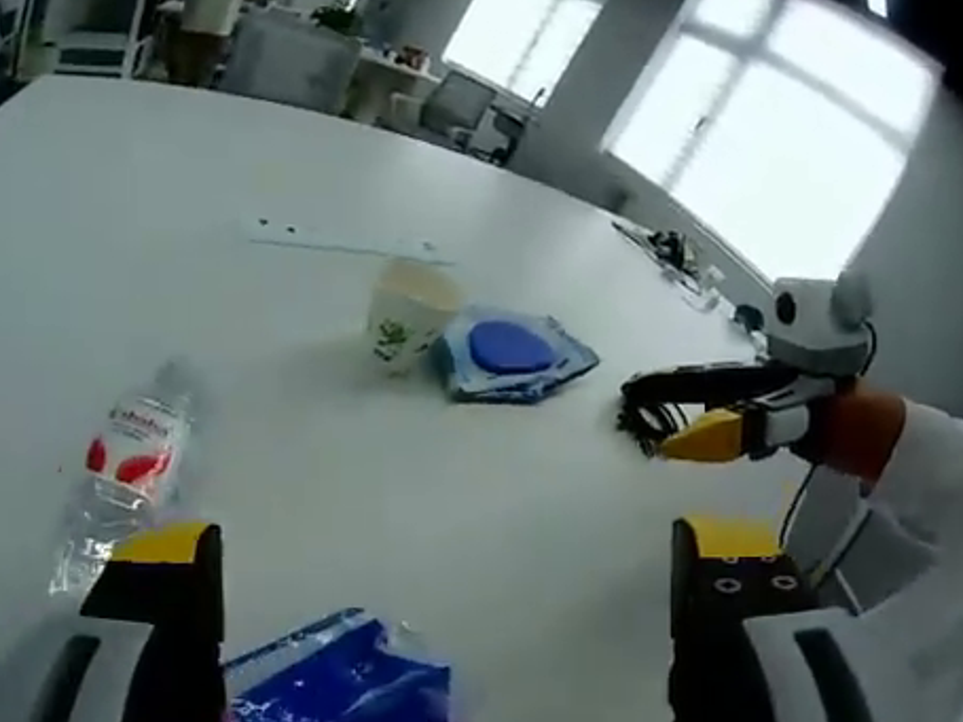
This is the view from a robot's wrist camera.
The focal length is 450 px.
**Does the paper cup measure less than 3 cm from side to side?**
No

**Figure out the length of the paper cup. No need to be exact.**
Roughly 9 cm

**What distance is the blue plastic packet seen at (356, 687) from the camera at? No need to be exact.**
Roughly 17 cm

